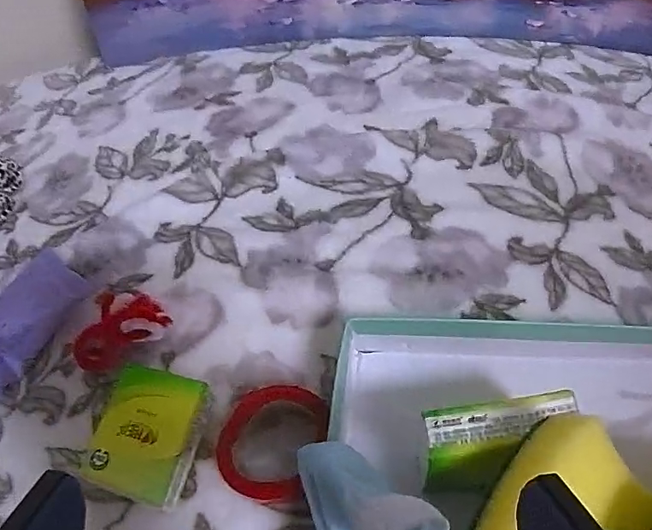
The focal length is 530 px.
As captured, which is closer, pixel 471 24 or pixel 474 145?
pixel 474 145

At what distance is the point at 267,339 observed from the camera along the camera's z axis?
10.82 inches

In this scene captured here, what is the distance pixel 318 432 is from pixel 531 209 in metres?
0.189

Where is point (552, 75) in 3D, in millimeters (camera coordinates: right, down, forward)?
(188, -161, 390)

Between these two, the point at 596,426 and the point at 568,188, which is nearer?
the point at 596,426

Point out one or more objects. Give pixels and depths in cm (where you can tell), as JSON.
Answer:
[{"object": "purple pouch", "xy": [19, 322], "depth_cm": 26.2}, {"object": "red ring", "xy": [271, 446]}, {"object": "green tissue pack", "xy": [149, 433], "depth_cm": 22.5}, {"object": "yellow sponge", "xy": [575, 456], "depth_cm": 15.1}, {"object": "red bow", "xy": [117, 326], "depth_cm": 26.4}, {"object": "teal-rimmed box", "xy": [578, 332], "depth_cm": 23.3}]

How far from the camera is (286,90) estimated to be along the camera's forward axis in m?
0.405

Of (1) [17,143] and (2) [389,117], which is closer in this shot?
(2) [389,117]

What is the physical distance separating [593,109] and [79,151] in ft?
1.332

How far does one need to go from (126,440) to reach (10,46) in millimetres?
508

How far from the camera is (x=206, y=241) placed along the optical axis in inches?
12.47

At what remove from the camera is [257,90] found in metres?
0.410

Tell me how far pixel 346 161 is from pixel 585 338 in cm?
18.2

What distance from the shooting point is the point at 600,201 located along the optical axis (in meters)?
0.308

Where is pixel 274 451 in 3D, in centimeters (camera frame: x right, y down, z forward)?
(-2.4, 8.9, 23.8)

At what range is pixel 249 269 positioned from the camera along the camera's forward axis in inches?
11.91

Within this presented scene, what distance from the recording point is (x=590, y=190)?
0.315 metres

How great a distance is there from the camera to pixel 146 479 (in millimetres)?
213
